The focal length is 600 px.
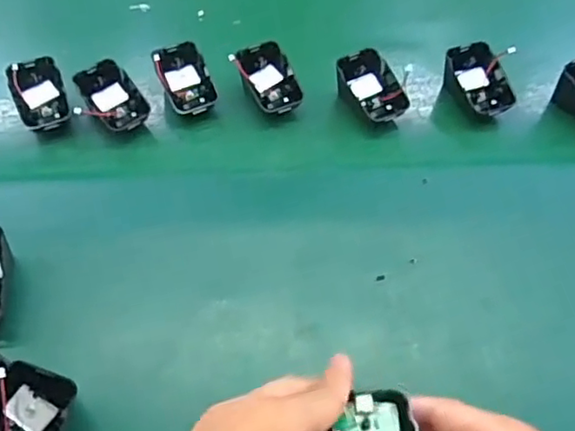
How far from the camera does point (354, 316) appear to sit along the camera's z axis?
1.388ft

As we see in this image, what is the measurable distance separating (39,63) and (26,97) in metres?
0.035

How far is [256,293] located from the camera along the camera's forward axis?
17.18 inches

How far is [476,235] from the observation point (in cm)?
46.4

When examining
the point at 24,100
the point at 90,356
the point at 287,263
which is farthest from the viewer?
the point at 24,100

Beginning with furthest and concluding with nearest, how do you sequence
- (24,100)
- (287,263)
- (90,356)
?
(24,100) > (287,263) > (90,356)

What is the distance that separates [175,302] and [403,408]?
19.7 cm

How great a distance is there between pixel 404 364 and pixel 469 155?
19.9 centimetres

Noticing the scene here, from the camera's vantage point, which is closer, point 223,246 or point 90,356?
point 90,356

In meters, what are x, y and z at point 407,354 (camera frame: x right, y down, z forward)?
(0.080, 0.094, 0.414)

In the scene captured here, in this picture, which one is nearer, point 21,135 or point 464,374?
point 464,374

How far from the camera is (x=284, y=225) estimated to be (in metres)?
0.464

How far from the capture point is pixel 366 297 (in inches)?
16.96

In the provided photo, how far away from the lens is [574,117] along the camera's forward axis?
543mm

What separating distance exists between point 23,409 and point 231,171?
9.25 inches

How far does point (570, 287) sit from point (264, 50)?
0.319 metres

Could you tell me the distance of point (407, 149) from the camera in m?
0.518

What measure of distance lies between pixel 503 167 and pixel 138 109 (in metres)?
0.318

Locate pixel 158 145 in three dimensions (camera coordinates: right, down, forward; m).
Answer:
(-0.114, -0.062, 0.523)

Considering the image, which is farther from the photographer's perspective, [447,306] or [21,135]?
[21,135]

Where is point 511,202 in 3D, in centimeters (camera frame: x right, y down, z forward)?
(17.7, -1.1, 48.6)

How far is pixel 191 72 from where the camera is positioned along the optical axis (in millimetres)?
544

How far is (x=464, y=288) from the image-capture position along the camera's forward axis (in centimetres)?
43.8
